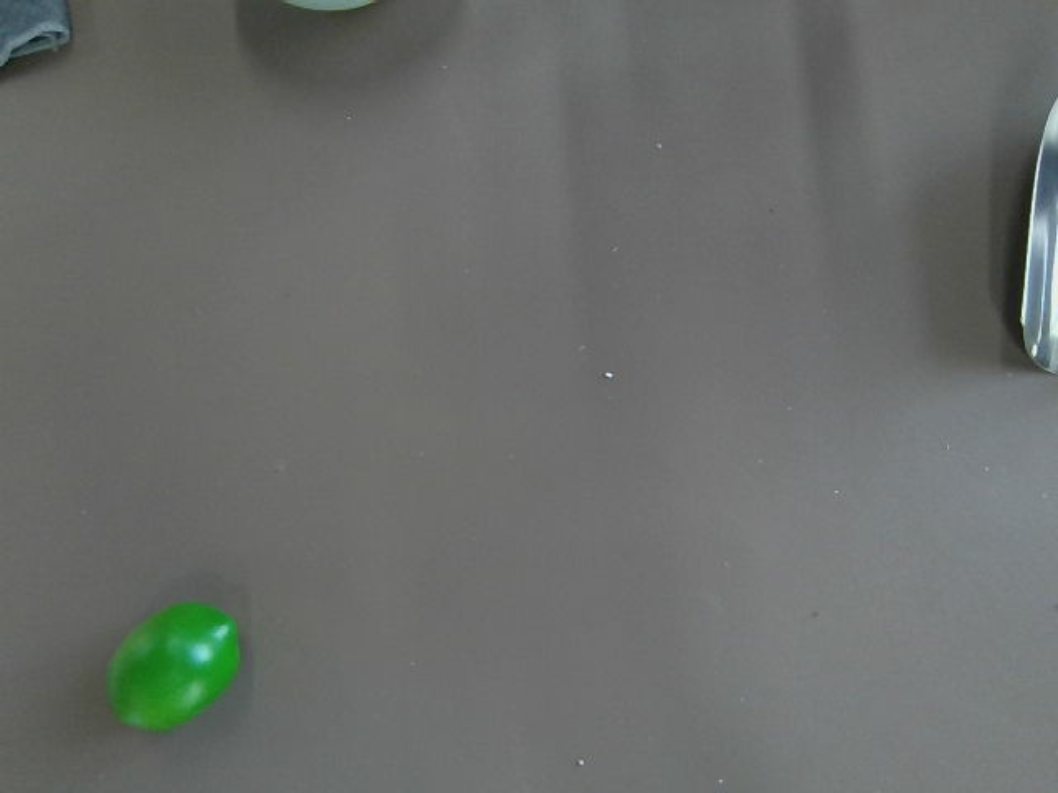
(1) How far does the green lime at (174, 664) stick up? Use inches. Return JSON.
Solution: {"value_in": 1.8}
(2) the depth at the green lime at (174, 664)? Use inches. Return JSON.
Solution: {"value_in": 14.1}
